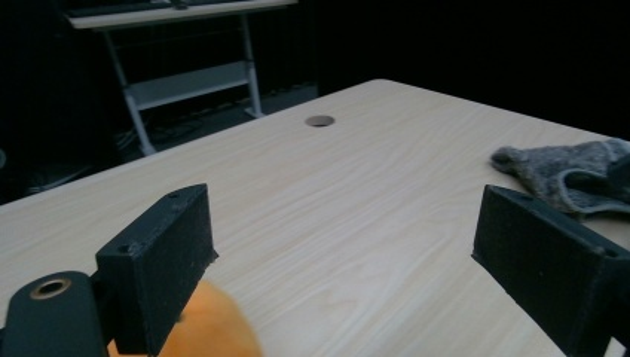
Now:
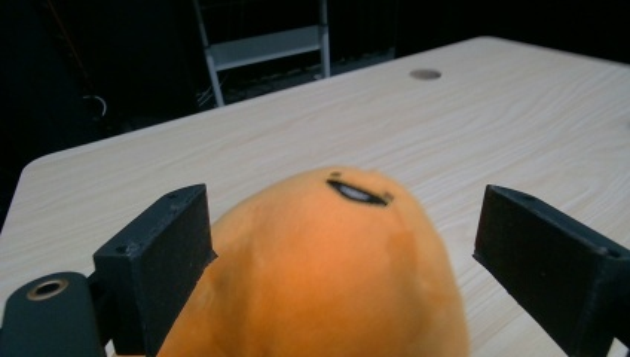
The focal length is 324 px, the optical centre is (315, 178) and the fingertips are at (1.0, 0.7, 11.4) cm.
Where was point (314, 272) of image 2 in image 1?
out of view
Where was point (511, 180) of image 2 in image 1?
[381, 233]
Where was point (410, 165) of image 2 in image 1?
[290, 225]
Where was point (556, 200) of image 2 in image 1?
[416, 252]
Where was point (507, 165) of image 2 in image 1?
[379, 217]
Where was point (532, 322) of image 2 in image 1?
out of view
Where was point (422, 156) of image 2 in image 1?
[303, 214]
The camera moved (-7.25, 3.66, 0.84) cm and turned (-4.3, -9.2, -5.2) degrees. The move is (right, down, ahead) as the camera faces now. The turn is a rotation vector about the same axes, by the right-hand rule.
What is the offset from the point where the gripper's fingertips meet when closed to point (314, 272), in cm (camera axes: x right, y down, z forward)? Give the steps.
Match in image 1: out of view, so can't triangulate
Estimated depth ≈ 9.3 cm
Right of the camera = (x - centre x) * depth / focal length = (314 - 315) * 9.3 / 324 = 0.0 cm
Down from the camera = (y - centre y) * depth / focal length = (272 - 178) * 9.3 / 324 = 2.7 cm
From the fingertips = (right, down, depth) - fingertips = (0.0, 2.7, 9.3) - (1.0, 0.7, 11.4) = (-1.0, 2.0, -2.1) cm
Between the fingers? maybe
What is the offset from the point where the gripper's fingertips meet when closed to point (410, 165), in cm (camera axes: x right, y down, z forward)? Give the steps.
Match in image 1: (290, 225)
Lens distortion: small
Without the rotation = (290, 225) rotated by (4.3, 9.2, 5.2) degrees = (339, 200)
Disparity in x = 339 - 410 = -71 px
Pixels from centre = 339 - 315 = 24 px
Depth = (focal length * move right - pixels from centre * move ahead) / disparity = (324 * (-7.25) - 24 * 0.84) / (-71) = (-2349 - 20.16) / (-71) = -2369.16 / (-71) = 33.4 cm
Right of the camera = (x - centre x) * depth / focal length = (410 - 315) * 33.4 / 324 = 9.8 cm
Down from the camera = (y - centre y) * depth / focal length = (165 - 178) * 33.4 / 324 = -1.3 cm
From the fingertips = (right, down, depth) - fingertips = (9.8, -1.3, 33.4) - (1.0, 0.7, 11.4) = (8.8, -2.0, 22.0) cm
Between the fingers? no
